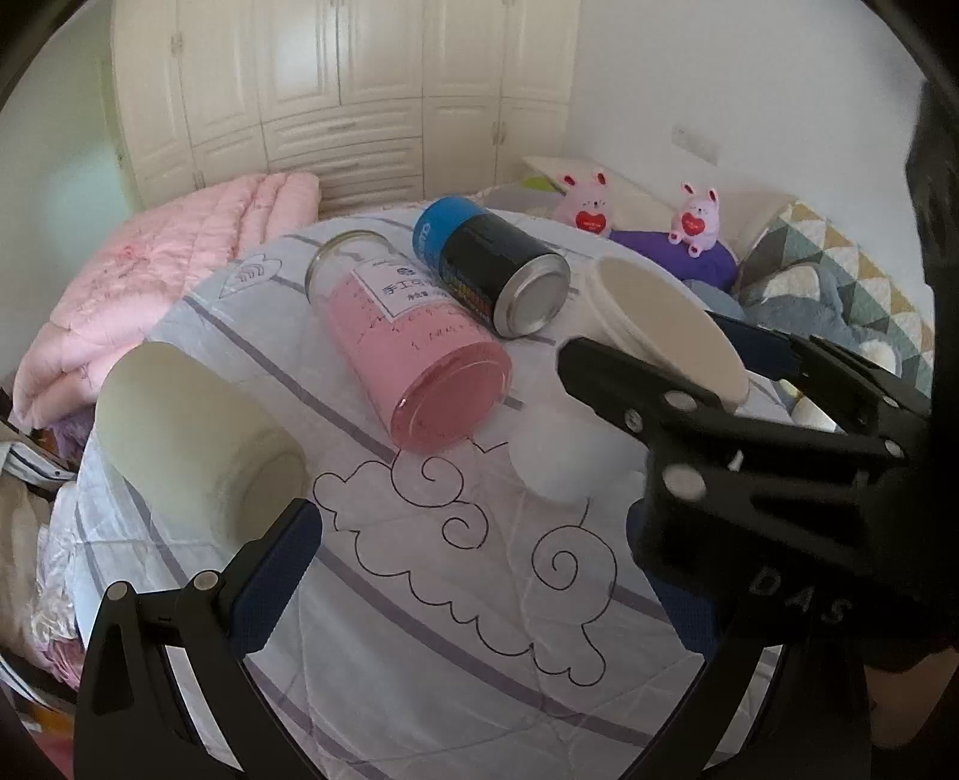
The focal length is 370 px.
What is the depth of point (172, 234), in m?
0.765
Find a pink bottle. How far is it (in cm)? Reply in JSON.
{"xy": [434, 372], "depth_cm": 15.0}
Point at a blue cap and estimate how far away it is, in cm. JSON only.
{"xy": [441, 220], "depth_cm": 24.7}
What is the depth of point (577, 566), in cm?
15.2
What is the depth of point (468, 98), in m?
1.437
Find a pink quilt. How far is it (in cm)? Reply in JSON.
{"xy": [174, 245], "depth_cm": 71.7}
